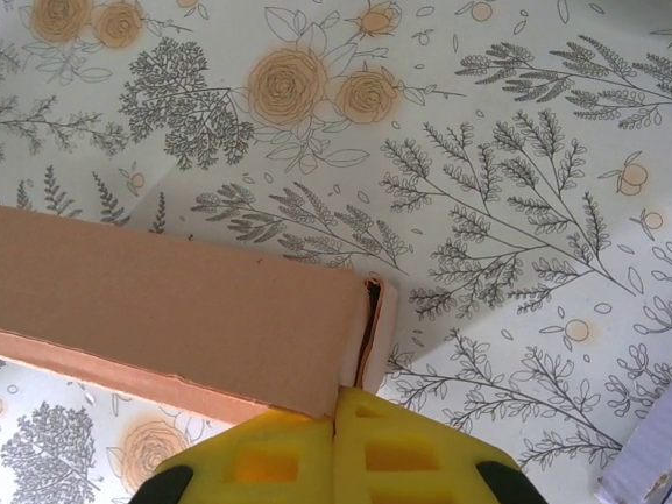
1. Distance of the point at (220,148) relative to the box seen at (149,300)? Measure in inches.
5.4in.
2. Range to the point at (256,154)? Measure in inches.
8.8in.
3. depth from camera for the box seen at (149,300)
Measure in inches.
4.2in.
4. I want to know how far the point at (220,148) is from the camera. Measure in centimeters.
22.7cm.
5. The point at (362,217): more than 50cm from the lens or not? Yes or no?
No.
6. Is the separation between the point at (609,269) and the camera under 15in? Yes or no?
Yes.
